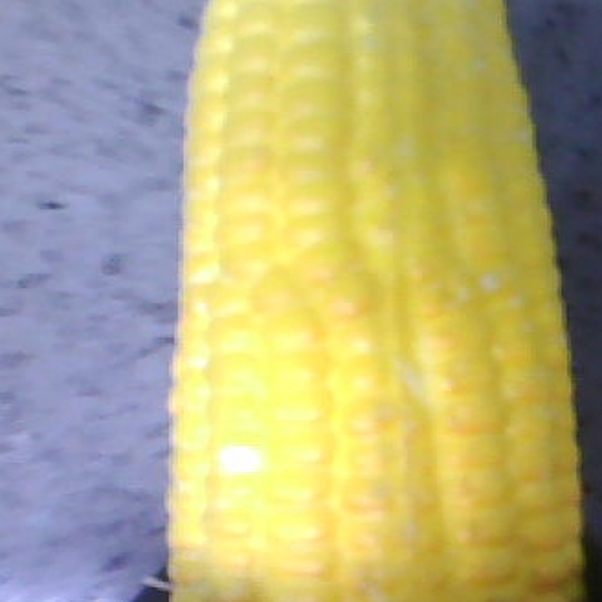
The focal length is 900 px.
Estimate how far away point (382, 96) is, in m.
0.094
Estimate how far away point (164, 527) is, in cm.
14.8
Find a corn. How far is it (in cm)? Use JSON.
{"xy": [375, 501], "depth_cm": 8.3}
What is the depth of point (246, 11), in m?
0.101
